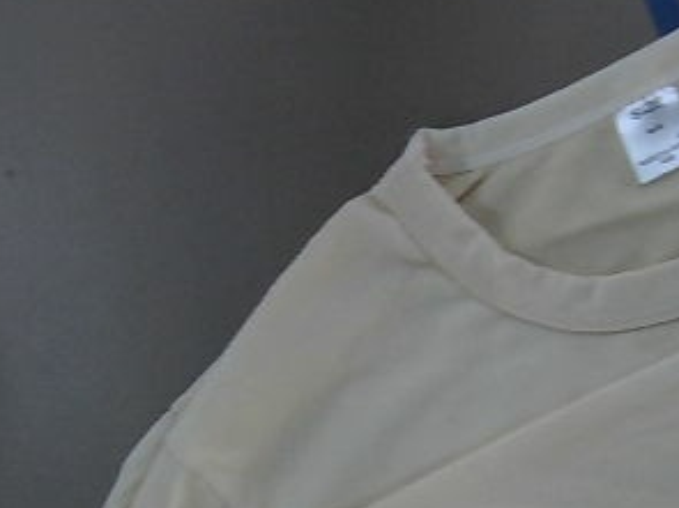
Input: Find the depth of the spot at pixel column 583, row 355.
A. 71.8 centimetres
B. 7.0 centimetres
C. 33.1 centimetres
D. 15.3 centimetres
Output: C. 33.1 centimetres
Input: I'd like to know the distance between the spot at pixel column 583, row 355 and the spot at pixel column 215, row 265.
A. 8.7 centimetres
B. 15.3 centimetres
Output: B. 15.3 centimetres
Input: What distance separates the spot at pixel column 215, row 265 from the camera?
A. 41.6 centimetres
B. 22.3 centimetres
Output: A. 41.6 centimetres
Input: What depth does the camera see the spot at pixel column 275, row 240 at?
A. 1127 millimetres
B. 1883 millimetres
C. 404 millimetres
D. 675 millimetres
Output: C. 404 millimetres
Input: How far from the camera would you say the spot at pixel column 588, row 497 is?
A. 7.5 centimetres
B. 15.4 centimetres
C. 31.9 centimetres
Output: C. 31.9 centimetres
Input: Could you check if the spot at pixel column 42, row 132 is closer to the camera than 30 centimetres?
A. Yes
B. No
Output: B. No
